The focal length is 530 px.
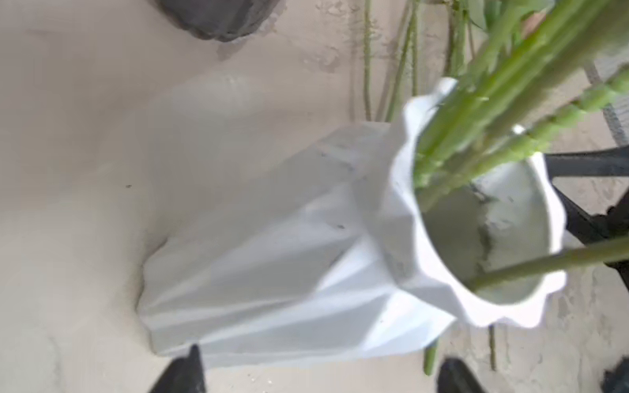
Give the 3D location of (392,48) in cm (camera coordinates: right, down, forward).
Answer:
(7.6, -13.9, 50.7)

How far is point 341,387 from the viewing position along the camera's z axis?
39.7 centimetres

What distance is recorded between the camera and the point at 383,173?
0.488ft

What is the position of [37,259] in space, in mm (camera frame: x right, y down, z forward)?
(-156, 30, 313)

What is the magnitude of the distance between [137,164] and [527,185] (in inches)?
10.10

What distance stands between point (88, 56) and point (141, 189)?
0.301 ft

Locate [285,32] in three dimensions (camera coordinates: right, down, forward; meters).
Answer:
(-0.026, -0.134, 0.443)

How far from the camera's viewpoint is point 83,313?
0.320 metres

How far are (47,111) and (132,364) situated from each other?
151 mm

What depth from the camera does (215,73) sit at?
39.8cm

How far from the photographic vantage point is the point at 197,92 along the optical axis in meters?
0.387

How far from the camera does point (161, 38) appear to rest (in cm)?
38.0

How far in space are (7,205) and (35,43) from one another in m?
0.099

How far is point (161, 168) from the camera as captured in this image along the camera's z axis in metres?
0.361

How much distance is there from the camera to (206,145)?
1.252ft

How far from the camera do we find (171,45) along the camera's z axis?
1.261 ft
